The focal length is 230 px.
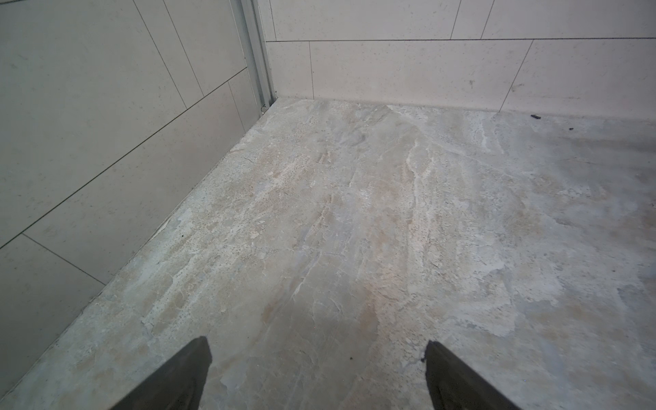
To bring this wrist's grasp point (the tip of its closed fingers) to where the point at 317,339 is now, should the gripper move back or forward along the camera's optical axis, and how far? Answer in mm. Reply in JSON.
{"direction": "forward", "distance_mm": 63}

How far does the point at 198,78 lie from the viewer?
0.327m

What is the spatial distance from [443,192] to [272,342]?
0.207 metres

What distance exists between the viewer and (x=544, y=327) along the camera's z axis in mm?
154

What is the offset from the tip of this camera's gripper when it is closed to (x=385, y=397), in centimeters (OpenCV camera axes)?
(4.1, 4.8, 4.0)

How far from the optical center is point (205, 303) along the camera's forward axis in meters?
0.183

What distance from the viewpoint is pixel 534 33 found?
0.292m

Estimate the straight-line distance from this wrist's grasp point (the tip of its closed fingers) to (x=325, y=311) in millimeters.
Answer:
76

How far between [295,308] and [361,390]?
6.4 centimetres

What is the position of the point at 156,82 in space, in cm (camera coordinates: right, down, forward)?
(-19.2, -15.3, 27.5)

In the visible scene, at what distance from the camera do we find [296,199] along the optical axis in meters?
0.246

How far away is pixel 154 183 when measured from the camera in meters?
0.293

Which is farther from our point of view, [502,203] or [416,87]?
[416,87]

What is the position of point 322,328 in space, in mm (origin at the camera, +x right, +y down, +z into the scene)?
(4, 72, 161)

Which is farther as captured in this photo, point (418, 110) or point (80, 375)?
point (418, 110)

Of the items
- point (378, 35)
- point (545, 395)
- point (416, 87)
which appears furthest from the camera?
point (416, 87)

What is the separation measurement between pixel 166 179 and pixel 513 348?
0.386 m

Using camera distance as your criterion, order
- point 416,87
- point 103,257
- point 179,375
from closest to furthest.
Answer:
point 179,375, point 103,257, point 416,87

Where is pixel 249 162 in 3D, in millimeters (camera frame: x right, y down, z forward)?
(-88, -68, 300)

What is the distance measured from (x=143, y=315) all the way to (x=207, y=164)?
241 mm

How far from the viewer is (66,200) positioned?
217 millimetres

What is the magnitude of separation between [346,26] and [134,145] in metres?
0.332

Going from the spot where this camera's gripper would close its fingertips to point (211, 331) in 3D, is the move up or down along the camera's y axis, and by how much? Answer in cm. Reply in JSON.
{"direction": "down", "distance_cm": 2.6}

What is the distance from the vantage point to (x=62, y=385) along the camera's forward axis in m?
0.158

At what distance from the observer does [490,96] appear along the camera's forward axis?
349 mm

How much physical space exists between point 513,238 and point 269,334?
21.4 cm

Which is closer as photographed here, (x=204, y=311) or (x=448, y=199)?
(x=204, y=311)
